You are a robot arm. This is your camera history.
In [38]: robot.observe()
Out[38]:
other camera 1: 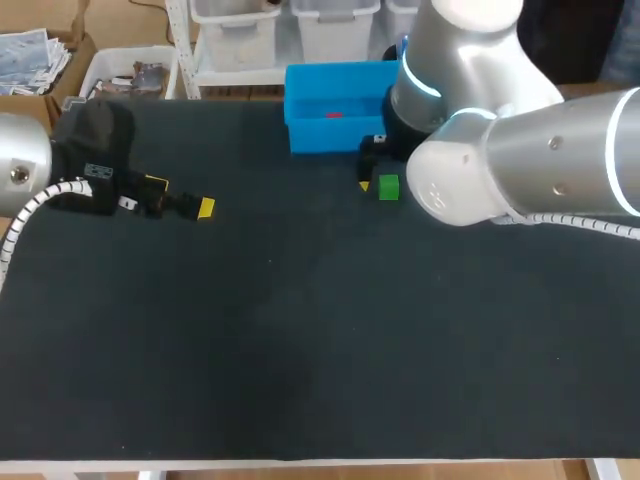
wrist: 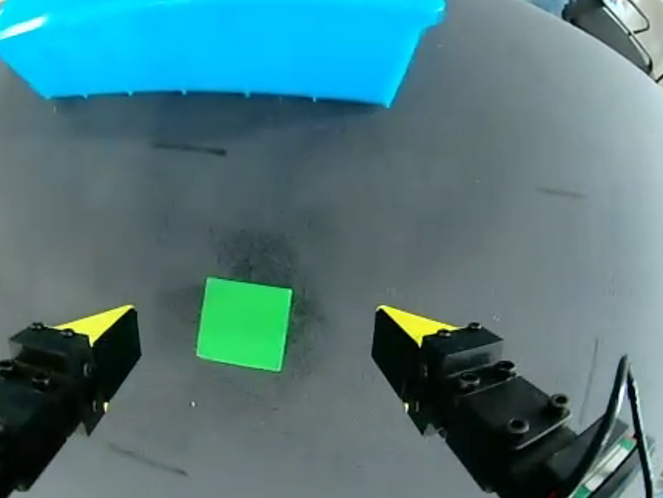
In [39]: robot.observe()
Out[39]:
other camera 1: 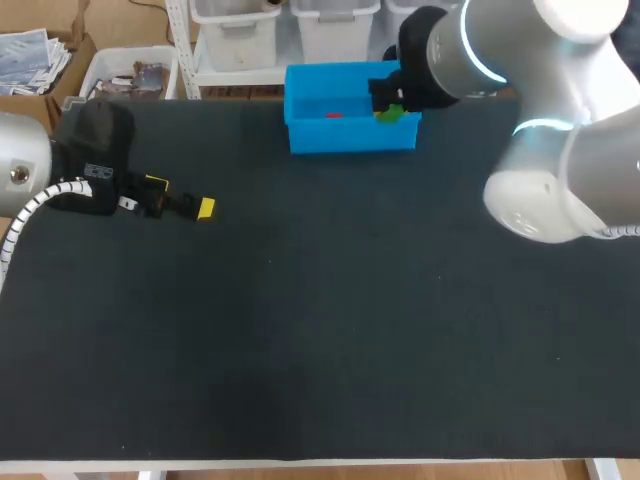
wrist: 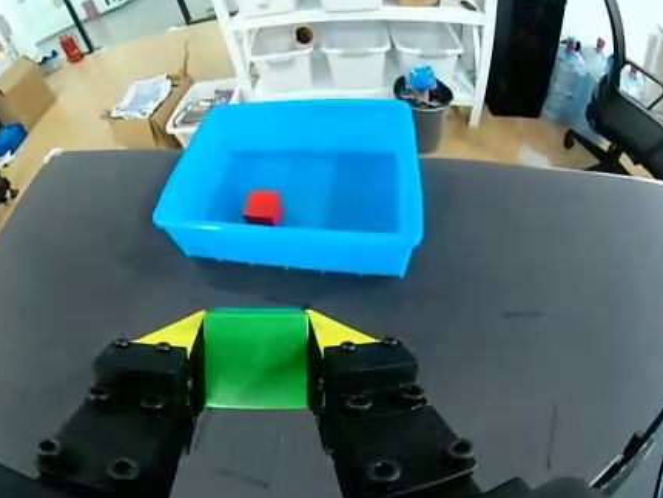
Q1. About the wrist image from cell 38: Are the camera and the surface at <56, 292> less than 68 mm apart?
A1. Nope

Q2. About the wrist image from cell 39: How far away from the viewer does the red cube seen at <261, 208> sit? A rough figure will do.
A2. Approx. 299 mm

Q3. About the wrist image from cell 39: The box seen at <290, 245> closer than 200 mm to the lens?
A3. Nope

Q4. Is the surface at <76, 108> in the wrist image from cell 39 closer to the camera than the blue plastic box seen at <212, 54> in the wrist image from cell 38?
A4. Nope

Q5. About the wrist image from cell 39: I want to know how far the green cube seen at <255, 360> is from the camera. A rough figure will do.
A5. Approx. 98 mm

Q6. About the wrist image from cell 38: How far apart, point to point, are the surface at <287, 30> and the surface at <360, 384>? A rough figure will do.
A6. Approx. 143 mm

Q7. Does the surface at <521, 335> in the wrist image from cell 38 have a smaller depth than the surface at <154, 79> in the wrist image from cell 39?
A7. Yep

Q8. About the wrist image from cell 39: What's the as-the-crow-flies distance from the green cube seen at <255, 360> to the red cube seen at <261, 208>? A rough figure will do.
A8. Approx. 219 mm

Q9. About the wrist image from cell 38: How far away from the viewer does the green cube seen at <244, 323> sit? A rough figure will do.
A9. Approx. 103 mm

